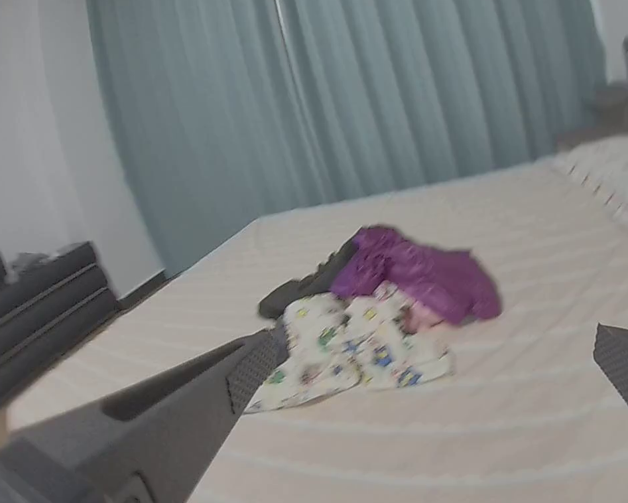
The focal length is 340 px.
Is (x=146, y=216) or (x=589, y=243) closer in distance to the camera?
(x=589, y=243)

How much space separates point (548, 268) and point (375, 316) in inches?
14.29

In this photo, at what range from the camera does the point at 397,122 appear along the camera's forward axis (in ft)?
5.42

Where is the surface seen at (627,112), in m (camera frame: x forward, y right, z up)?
(0.982, 1.336, 0.551)

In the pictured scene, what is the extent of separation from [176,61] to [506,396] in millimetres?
2451

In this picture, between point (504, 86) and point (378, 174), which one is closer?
point (504, 86)

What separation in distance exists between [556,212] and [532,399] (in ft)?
1.98

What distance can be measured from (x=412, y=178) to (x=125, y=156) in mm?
2215

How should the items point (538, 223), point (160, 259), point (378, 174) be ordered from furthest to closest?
point (160, 259)
point (378, 174)
point (538, 223)

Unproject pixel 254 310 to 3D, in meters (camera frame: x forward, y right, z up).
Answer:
(0.957, -0.160, -0.158)

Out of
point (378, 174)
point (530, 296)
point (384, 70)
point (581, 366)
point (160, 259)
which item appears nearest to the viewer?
point (581, 366)

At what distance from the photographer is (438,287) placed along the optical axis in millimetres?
593

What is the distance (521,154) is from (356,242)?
1256 millimetres

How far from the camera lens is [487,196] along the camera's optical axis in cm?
106.4

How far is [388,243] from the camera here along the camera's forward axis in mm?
785

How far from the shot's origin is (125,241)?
2.67 meters

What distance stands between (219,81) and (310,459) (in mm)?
2066

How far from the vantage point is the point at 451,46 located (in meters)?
1.37

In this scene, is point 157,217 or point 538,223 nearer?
point 538,223

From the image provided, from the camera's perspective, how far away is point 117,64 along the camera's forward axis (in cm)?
228.3

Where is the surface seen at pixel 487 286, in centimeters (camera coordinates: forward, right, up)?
(58.2, 30.9, -7.5)

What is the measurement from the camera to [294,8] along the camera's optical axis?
160.1cm

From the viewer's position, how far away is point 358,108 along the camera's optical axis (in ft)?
5.59
